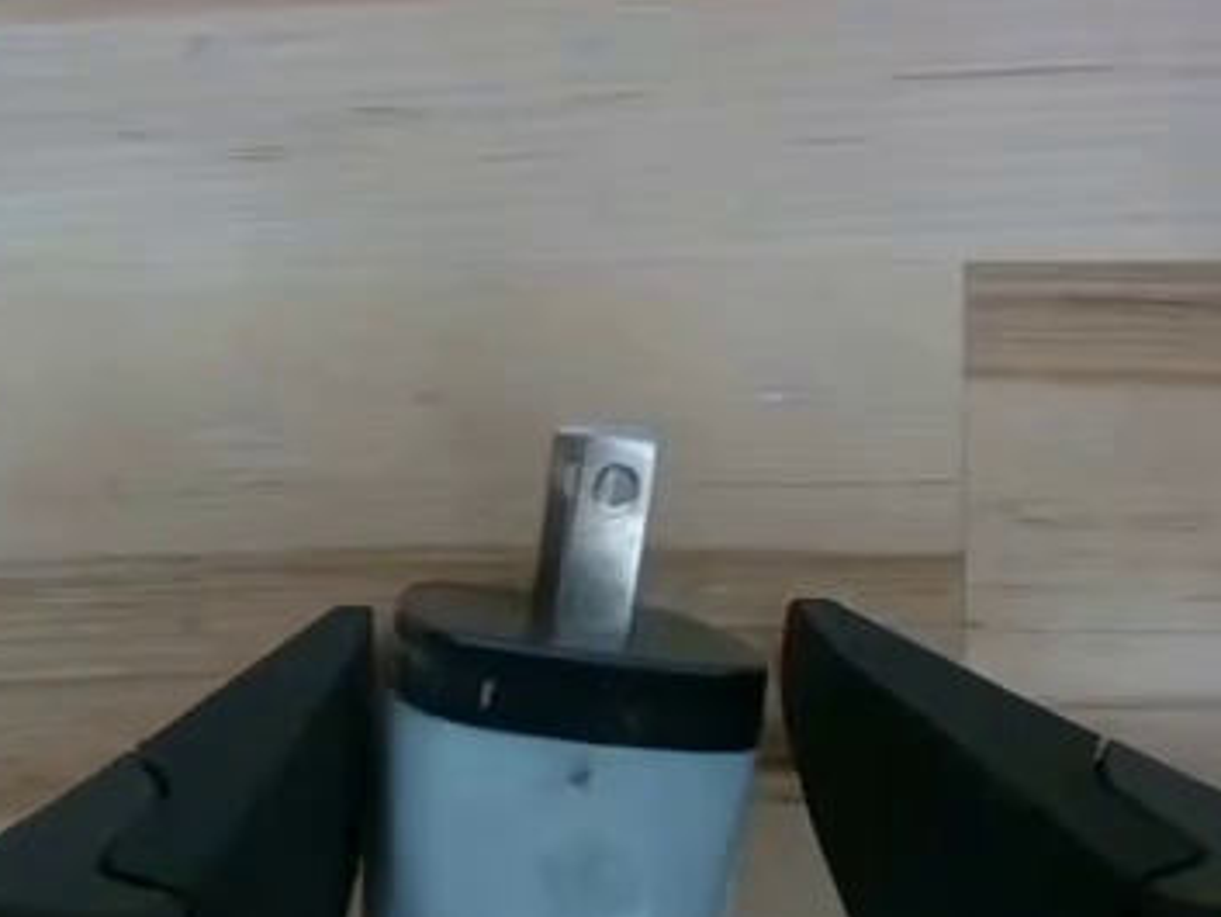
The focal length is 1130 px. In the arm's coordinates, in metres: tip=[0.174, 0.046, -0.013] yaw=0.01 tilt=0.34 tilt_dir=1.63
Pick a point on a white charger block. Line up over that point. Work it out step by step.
White charger block: at (562, 842)
Spot straight below the gripper: (611, 672)
Offset right in the picture ≈ -0.005 m
Offset up in the picture ≈ -0.007 m
Picture right, in the arm's axes = (cos(yaw), sin(yaw)) = (cos(0.01), sin(0.01)) = (1.000, 0.010)
Picture up, in the arm's axes = (-sin(yaw), cos(yaw)) = (-0.010, 1.000)
Move = offset right * picture right + offset up * picture up = -0.005 * (1.000, 0.010) + (-0.007) * (-0.010, 1.000) = (-0.005, -0.007) m
New position = tip + move = (0.174, 0.046) + (-0.005, -0.007) = (0.169, 0.039) m
Length of the move = sqrt((-0.005)^2 + (-0.007)^2) = 0.009 m
Already lined up (within 0.02 m)? 0.009 < 0.02, so yes
